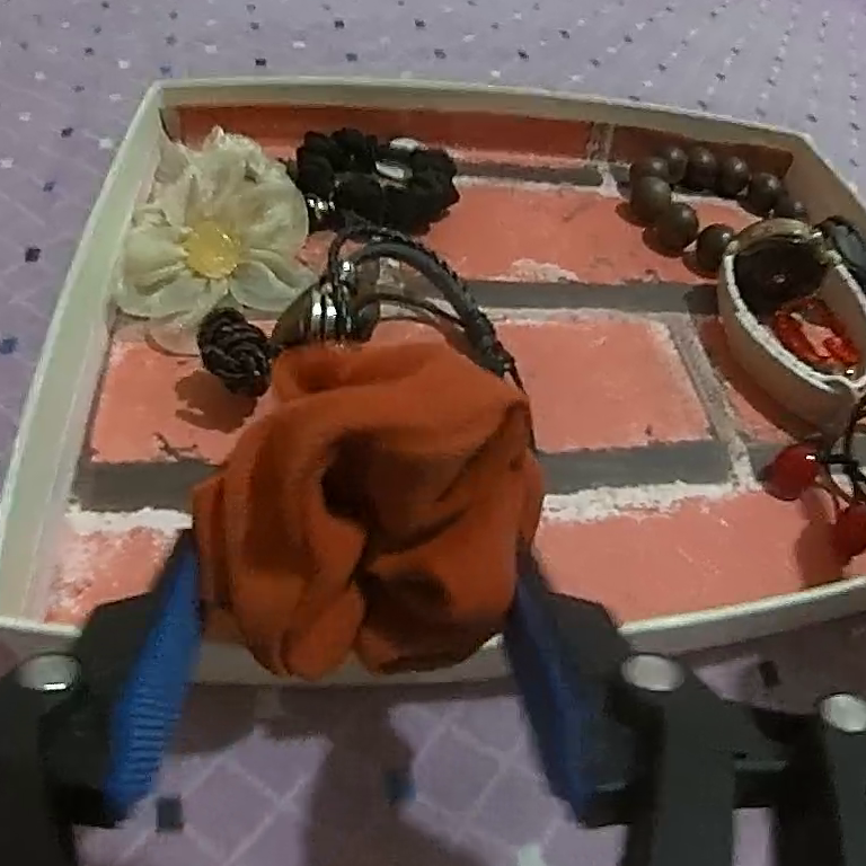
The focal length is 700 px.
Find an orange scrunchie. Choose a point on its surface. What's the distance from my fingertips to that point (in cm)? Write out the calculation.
Where the fingertips would meet: at (342, 538), depth ≈ 13.1 cm
Orange scrunchie: at (365, 521), depth ≈ 10.7 cm
Forward = object depth - fingertip depth = 10.7 - 13.1 = -2.4 cm
Right of the fingertips ≈ 0.4 cm
Down from the fingertips ≈ -0.9 cm
Total distance = sqrt(forward^2 + right^2 + down^2) = sqrt((-2.4)^2 + 0.4^2 + (-0.9)^2) = 2.6 cm
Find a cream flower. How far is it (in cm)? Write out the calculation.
Pixel: (215, 236)
Opposite edges: (127, 234), (305, 217)
Size in pixels = sqrt((305 - 127)^2 + (234 - 217)^2) = 179 px
Actual size ≈ 6.2 cm
Depth = focal length * actual size / size in pixels = 700 * 6.2 / 179 = 24.2 cm
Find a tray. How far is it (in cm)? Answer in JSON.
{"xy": [654, 434], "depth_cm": 20.3}
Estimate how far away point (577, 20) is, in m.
0.455
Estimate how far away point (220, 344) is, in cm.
19.3
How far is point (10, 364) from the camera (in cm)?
21.5
